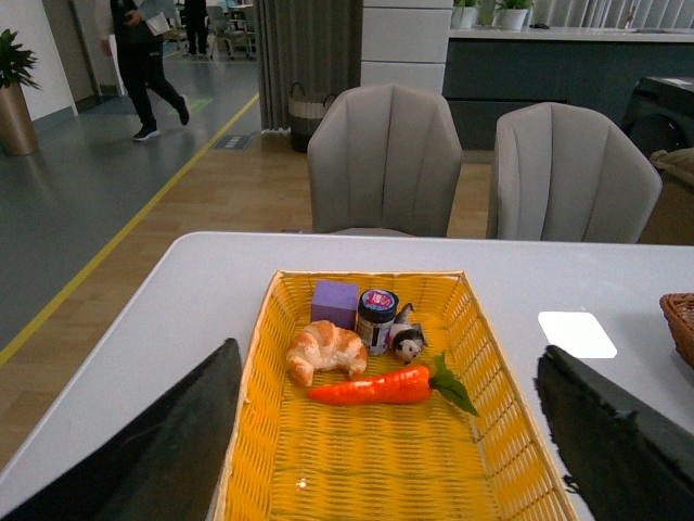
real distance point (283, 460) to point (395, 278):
293 millimeters
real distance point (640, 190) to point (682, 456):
1289 millimeters
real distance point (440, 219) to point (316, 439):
874 millimeters
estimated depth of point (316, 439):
454 millimeters
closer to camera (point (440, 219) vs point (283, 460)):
point (283, 460)
